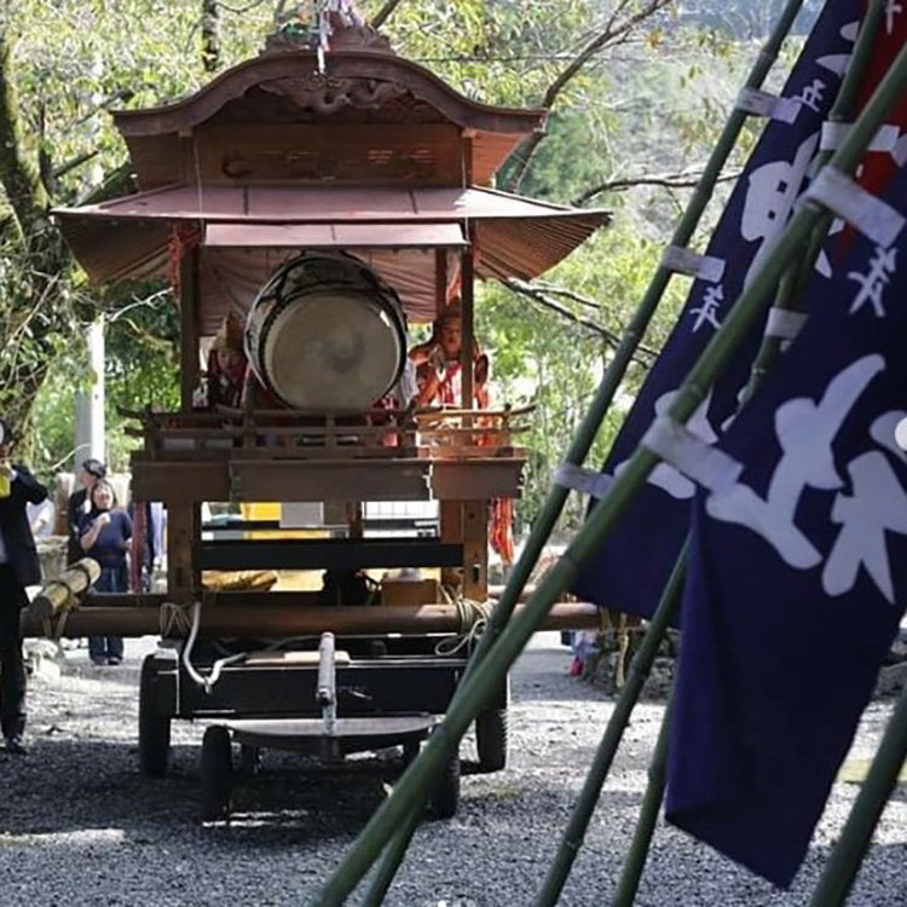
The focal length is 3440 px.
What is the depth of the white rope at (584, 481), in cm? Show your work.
Endpoints: (557, 471), (609, 489)
Actual size ≈ 10.7 cm
Apparent size = √((609 − 557)² + (489 − 471)²) = 55 px
Distance from the camera = focal length × actual size ÷ apparent size = 3440 × 10.7 ÷ 55 = 669.2 cm
